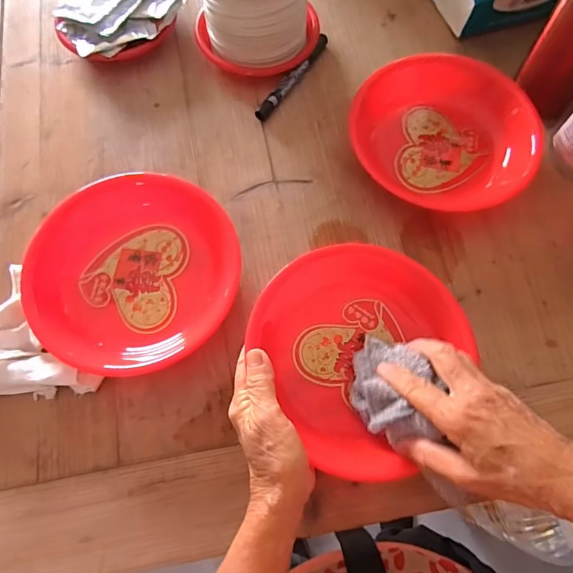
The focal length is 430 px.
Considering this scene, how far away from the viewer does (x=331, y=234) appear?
43.8cm

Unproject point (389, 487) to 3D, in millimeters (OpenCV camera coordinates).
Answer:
(86, 169, 361)

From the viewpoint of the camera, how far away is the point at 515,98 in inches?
17.88

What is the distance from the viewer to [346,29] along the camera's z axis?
20.99 inches

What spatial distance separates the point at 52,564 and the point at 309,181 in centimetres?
41.3

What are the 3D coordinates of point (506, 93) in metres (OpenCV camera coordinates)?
(0.234, -0.204, 0.456)

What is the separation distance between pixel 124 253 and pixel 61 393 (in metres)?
0.14

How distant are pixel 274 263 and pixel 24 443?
0.909ft

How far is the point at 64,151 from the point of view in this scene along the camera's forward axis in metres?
0.48

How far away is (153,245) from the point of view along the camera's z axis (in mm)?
430

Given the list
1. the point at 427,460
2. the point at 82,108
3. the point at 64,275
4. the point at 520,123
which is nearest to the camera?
the point at 427,460

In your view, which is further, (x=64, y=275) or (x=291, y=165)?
(x=291, y=165)

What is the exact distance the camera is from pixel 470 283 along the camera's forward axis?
1.365 ft

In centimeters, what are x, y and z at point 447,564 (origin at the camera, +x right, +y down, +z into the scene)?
(14.1, 24.3, 37.7)

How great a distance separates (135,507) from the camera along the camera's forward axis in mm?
359

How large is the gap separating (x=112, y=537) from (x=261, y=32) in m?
0.51

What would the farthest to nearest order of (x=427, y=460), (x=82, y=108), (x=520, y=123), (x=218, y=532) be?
(x=82, y=108) → (x=520, y=123) → (x=218, y=532) → (x=427, y=460)

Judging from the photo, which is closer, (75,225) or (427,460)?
(427,460)

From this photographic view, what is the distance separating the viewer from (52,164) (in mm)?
473

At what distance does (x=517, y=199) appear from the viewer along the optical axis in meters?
0.44

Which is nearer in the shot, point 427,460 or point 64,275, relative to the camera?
point 427,460

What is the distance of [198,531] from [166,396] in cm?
11.3

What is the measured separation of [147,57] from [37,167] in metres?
0.19
